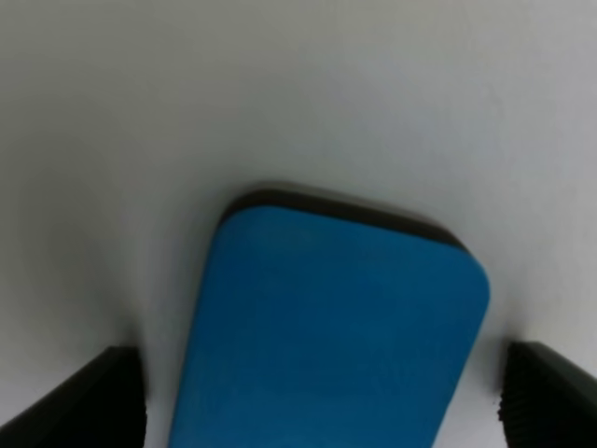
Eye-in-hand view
* **Up/down to aim the jaws at the blue rounded-rectangle eraser at (339, 315) (camera frame):** up
* **the blue rounded-rectangle eraser at (339, 315) left/right from fingers:** right 0.003 m
